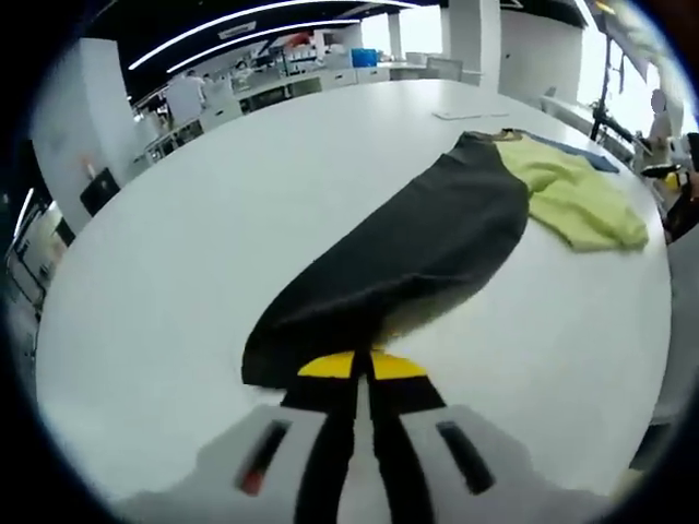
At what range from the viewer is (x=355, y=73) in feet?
5.83

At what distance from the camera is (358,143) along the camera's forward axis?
32.8 cm

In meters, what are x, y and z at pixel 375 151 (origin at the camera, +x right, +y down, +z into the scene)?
(0.022, -0.151, 0.304)

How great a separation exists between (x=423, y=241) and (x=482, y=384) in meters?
0.12

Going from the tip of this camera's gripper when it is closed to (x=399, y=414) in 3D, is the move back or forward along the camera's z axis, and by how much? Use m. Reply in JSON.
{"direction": "back", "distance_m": 0.060}

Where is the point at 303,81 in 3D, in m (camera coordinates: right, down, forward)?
(-0.612, -1.903, 1.901)

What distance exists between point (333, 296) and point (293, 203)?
0.14 metres

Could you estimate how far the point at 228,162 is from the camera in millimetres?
362

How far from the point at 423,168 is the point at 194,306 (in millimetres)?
295

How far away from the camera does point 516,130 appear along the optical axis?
13.75 inches

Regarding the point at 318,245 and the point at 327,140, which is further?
the point at 327,140

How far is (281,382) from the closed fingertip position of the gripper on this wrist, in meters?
0.05

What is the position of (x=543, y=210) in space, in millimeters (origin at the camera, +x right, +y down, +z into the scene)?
(212, -54, 199)

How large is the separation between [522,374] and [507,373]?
1.3cm

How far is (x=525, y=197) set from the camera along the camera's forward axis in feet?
0.68

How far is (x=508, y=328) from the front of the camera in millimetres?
133

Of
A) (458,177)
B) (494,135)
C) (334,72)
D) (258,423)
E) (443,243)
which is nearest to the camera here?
(258,423)

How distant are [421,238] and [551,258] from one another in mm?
134

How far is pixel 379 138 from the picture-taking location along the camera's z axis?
0.34 meters

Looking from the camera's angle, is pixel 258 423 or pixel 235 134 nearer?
pixel 258 423

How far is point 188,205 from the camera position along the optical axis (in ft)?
0.93

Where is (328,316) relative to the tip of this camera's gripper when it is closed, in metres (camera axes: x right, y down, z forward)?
(-0.017, -0.013, 0.017)

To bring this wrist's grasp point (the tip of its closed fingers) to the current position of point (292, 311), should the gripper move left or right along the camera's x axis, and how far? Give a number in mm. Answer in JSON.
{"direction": "left", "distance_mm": 43}

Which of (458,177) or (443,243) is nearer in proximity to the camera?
(443,243)

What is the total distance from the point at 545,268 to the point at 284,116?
65.7 centimetres

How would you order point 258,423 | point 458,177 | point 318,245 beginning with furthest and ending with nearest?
1. point 458,177
2. point 318,245
3. point 258,423

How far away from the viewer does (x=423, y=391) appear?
0.08m
